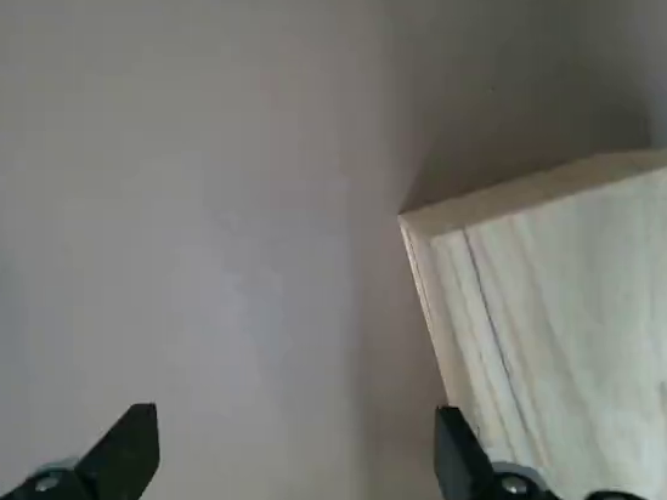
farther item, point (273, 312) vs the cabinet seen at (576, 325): point (273, 312)
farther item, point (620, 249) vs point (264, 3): point (264, 3)
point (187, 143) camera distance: 573 mm
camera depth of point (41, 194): 585 mm
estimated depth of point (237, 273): 597 mm
